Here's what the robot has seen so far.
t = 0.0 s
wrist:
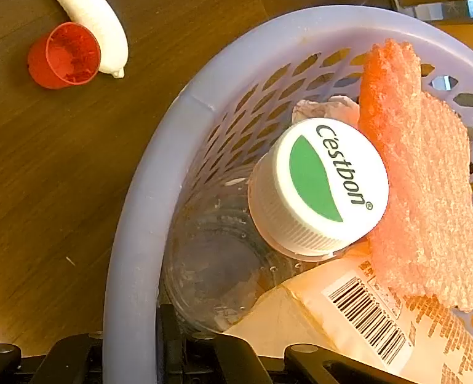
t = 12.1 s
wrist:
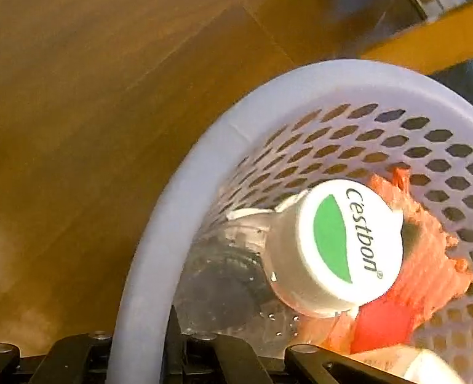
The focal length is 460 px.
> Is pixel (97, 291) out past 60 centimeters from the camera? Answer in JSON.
{"result": false}
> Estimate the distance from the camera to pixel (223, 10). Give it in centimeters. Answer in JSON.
{"result_cm": 46.5}
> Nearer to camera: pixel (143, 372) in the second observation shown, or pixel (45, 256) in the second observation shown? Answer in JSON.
{"result": "pixel (143, 372) in the second observation shown"}
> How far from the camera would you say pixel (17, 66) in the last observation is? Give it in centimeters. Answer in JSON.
{"result_cm": 32.8}
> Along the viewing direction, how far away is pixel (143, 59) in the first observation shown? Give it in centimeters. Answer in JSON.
{"result_cm": 32.1}
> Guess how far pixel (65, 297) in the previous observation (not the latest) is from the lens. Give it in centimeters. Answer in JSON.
{"result_cm": 27.4}
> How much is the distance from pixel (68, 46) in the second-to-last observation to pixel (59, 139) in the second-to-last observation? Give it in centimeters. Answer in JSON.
{"result_cm": 6.0}
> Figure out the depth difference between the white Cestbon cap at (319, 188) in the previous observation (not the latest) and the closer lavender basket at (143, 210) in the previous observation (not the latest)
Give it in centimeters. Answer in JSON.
{"result_cm": 2.1}
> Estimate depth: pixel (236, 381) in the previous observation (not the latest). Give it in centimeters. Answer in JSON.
{"result_cm": 7.4}
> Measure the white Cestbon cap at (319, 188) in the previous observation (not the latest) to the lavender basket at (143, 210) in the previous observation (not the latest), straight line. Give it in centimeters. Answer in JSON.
{"result_cm": 4.6}
